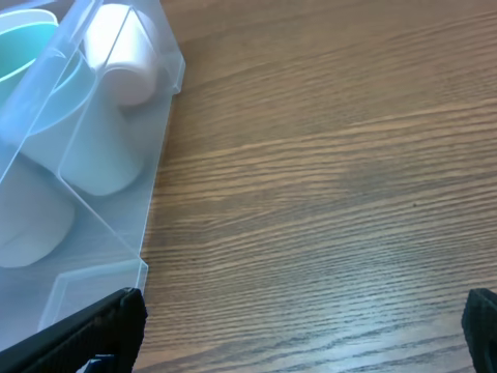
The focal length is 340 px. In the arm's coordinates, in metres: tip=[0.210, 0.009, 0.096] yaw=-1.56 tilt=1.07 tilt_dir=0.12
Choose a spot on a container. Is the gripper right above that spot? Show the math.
Container: at (66, 149)
Where the gripper would land: (338, 366)
Error right in the picture ≈ -0.141 m
Error up in the picture ≈ 0.100 m
Picture right, in the arm's axes = (cos(yaw), sin(yaw)) = (cos(-1.56), sin(-1.56)) = (0.011, -1.000)
Picture up, in the arm's axes = (-sin(yaw), cos(yaw)) = (1.000, 0.011)
Move = error right × picture right + error up × picture up = -0.141 × (0.011, -1.000) + 0.100 × (1.000, 0.011) = (0.098, 0.142) m
Goal = tip + move = (0.210, 0.009) + (0.098, 0.142) = (0.308, 0.151) m
Distance to move = √(0.098² + 0.142²) = 0.173 m
Lined up (within 0.02 m)? 0.173 ≥ 0.02, so no
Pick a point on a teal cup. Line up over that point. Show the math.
Teal cup: at (4, 56)
Where the gripper would land: (338, 366)
Error right in the picture ≈ -0.334 m
Error up in the picture ≈ 0.290 m
Picture right, in the arm's axes = (cos(yaw), sin(yaw)) = (cos(-1.56), sin(-1.56)) = (0.011, -1.000)
Picture up, in the arm's axes = (-sin(yaw), cos(yaw)) = (1.000, 0.011)
Move = error right × picture right + error up × picture up = -0.334 × (0.011, -1.000) + 0.290 × (1.000, 0.011) = (0.286, 0.337) m
Goal = tip + move = (0.210, 0.009) + (0.286, 0.337) = (0.496, 0.346) m
Distance to move = √(0.286² + 0.337²) = 0.442 m
Lined up before the move (within 0.02 m)? 0.442 ≥ 0.02, so no
